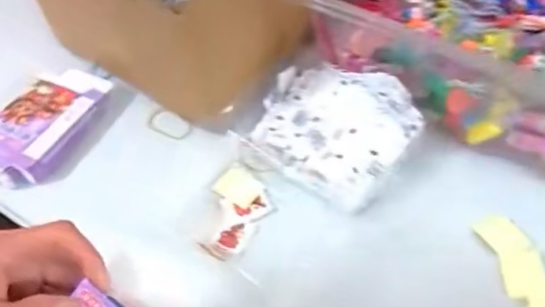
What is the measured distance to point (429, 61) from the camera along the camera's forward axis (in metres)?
0.509

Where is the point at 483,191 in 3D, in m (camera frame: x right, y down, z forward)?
(0.185, 0.033, 0.494)

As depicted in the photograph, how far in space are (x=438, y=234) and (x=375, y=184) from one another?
6.9 centimetres

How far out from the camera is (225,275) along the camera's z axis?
1.582ft

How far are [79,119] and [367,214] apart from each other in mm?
297

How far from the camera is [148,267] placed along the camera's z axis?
0.501 metres

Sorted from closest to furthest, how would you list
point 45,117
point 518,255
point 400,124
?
point 518,255 < point 400,124 < point 45,117

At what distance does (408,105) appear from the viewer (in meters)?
0.495

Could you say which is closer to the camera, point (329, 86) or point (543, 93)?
point (543, 93)

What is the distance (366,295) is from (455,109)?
18.9 centimetres

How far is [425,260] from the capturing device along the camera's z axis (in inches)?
18.46

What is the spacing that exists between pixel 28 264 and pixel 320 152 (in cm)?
27.3

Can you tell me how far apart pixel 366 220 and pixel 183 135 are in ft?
0.681

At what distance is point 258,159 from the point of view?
54.3cm

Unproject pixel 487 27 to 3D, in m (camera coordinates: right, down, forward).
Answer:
(0.219, -0.127, 0.571)

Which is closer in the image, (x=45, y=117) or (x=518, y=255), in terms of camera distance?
(x=518, y=255)

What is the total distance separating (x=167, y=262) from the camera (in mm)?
500

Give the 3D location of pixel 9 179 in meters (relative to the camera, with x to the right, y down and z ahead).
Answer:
(-0.250, 0.025, 0.533)

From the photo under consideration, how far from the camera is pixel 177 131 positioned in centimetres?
57.7

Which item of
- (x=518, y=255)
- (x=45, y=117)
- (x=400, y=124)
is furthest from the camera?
(x=45, y=117)

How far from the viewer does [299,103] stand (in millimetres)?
551

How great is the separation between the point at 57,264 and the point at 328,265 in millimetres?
227

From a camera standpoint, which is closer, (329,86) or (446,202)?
(446,202)
